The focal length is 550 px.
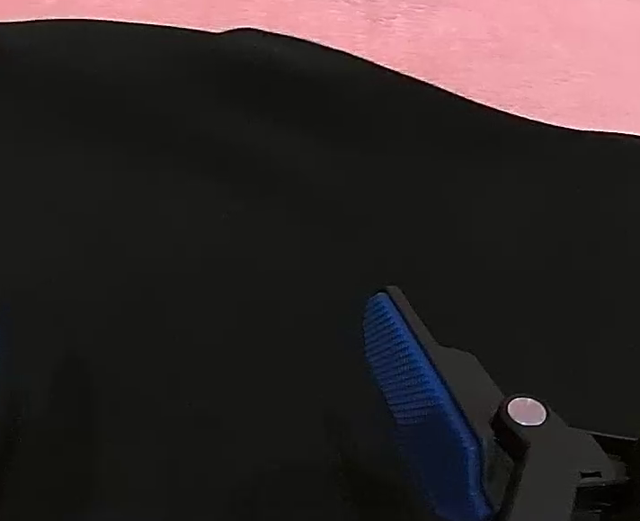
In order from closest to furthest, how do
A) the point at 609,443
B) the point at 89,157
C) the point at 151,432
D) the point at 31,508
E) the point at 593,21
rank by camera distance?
the point at 609,443 → the point at 31,508 → the point at 151,432 → the point at 89,157 → the point at 593,21

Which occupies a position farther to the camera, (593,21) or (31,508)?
(593,21)

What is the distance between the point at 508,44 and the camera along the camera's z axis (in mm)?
341

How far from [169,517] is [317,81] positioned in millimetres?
167

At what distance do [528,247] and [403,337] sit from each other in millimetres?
127

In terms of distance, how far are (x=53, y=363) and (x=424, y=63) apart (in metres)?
0.274

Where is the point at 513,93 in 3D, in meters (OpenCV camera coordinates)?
(0.121, -0.093, 0.313)

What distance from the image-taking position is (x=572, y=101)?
1.019 feet

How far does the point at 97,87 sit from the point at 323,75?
9.1 cm

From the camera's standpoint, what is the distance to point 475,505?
7.4 centimetres

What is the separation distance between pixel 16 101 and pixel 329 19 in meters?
0.218

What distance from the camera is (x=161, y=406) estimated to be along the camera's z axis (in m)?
0.142

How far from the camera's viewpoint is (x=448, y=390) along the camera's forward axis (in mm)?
91

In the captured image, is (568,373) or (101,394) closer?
(101,394)

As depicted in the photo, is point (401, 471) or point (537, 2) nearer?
point (401, 471)

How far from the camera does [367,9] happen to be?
13.80 inches

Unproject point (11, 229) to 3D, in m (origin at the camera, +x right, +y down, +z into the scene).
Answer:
(-0.099, -0.008, 0.160)

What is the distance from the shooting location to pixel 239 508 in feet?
0.433

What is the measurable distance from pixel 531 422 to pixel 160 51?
19.4 cm

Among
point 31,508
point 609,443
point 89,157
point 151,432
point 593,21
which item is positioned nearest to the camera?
point 609,443

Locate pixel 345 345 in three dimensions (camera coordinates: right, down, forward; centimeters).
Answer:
(0.8, 2.5, 16.6)

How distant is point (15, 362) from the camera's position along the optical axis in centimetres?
13.7

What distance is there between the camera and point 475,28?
34.8 cm
